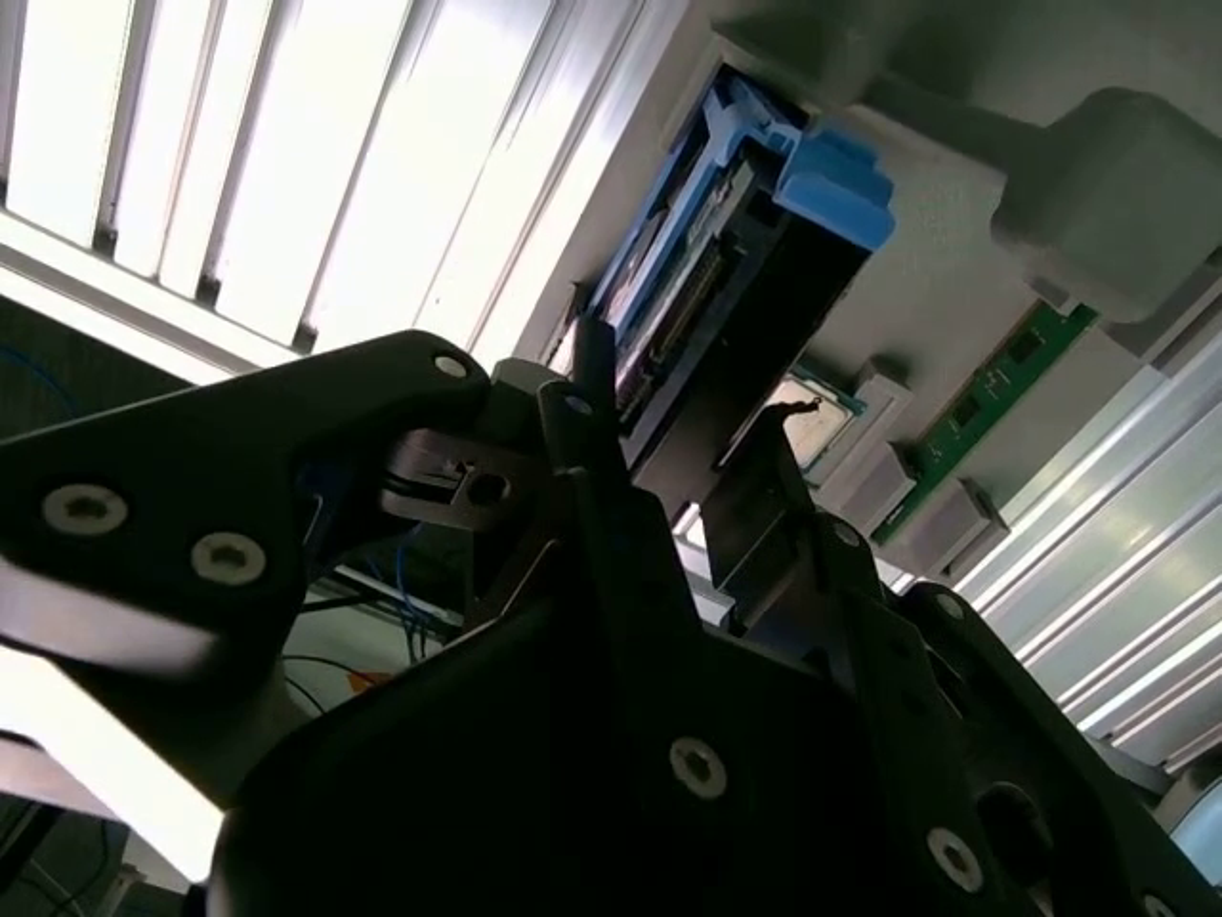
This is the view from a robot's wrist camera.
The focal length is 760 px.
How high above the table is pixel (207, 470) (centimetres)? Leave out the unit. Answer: 20.9
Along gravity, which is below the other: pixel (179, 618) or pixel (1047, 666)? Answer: pixel (1047, 666)
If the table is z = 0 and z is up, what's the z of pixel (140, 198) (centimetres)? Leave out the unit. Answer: 0.0
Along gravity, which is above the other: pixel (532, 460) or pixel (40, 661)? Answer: pixel (40, 661)
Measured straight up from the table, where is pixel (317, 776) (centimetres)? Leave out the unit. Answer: 23.3
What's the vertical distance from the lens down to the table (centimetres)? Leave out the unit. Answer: 26.7
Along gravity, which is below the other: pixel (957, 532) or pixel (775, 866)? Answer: pixel (957, 532)
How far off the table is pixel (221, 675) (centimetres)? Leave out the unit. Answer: 22.6
